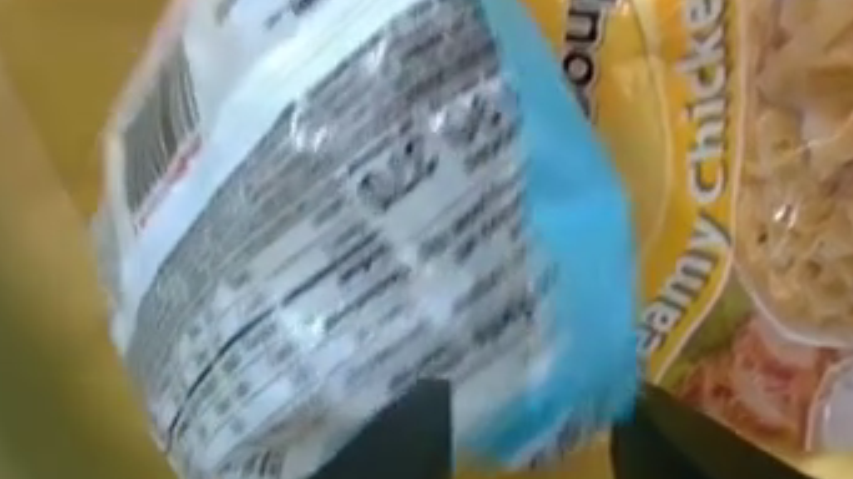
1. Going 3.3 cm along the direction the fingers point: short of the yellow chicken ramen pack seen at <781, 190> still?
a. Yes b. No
a
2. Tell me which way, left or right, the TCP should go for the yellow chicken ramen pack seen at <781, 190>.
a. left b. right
b
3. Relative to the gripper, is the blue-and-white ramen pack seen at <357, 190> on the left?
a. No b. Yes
b
